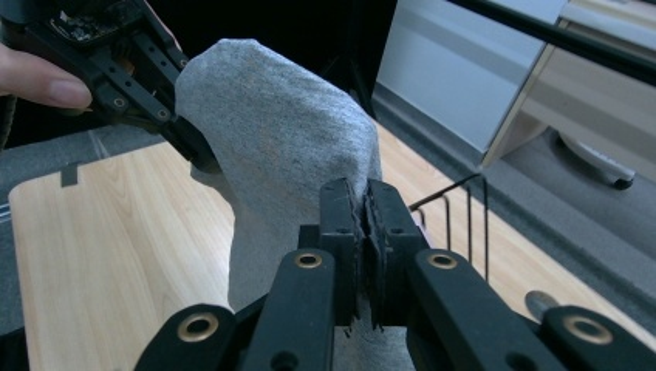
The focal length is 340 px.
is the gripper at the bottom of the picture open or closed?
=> its jaws look closed, or very nearly so.
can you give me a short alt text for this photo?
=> a black robotic gripper holds a piece of grey fabric above a wooden surface, with another black device and part of a hand at the upper left.
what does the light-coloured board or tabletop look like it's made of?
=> it looks like it's made of pale wood, or something with a wood-grain finish.
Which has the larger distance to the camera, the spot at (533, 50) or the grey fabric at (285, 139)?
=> spot at (533, 50)
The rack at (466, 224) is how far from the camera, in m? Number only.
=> 0.52
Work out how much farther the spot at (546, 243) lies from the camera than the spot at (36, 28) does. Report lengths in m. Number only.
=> 1.11
